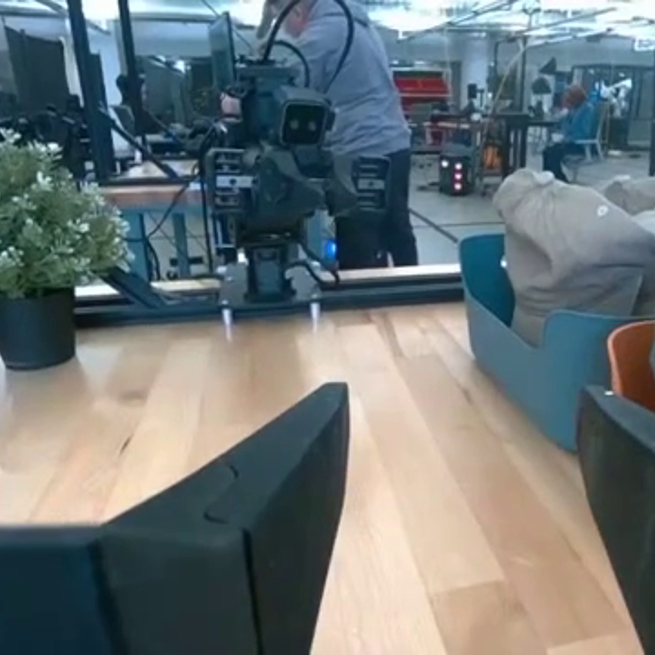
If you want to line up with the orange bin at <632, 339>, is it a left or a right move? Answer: right
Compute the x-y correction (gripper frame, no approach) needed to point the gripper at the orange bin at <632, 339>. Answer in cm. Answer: 12.7 right; 8.1 down
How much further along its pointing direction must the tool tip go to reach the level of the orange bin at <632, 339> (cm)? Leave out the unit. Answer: 24.6
